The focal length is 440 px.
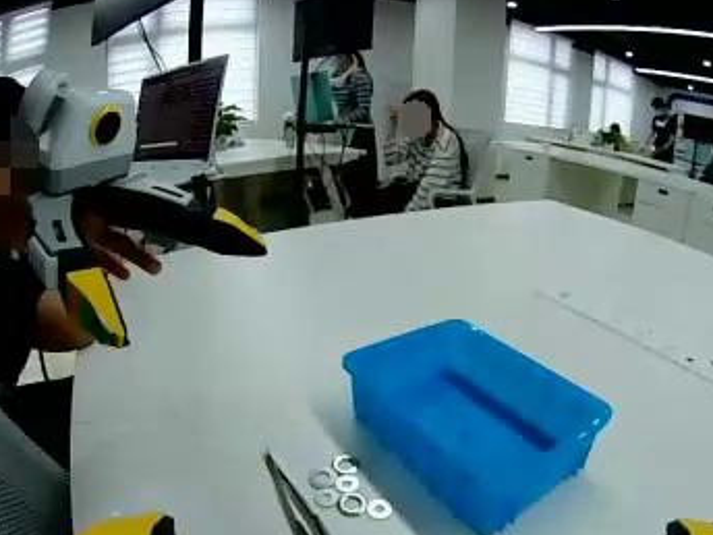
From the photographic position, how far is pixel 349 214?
8.173 ft

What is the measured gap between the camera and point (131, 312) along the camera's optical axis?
52.9 centimetres

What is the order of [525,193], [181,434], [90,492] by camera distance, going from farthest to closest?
[525,193] > [181,434] > [90,492]

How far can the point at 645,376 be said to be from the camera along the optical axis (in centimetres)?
36.5

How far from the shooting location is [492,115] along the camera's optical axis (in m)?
4.091

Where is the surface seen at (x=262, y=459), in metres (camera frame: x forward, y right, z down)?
(0.292, -0.072, 0.136)

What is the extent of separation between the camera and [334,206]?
8.260 feet

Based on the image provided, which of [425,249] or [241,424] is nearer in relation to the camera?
[241,424]

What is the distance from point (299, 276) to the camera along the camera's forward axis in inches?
24.76

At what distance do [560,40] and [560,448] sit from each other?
6.296 metres

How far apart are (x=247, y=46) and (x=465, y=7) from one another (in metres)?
2.127

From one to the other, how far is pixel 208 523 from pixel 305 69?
197.1 cm

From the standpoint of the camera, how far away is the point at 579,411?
0.268m

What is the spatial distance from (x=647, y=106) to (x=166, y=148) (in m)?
6.753

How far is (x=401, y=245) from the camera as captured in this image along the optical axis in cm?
76.0

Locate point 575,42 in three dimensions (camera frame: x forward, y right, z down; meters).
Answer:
(5.011, 2.858, -3.286)

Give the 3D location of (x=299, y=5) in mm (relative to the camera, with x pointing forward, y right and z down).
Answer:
(1882, -326, -1299)

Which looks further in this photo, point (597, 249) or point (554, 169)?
point (554, 169)

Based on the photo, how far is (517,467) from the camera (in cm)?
26.8

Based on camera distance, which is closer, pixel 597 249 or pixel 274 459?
pixel 274 459

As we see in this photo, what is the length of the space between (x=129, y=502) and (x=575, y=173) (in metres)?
3.442

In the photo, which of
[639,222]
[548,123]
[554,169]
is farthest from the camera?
[548,123]

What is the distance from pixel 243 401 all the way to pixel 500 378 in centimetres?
21.9
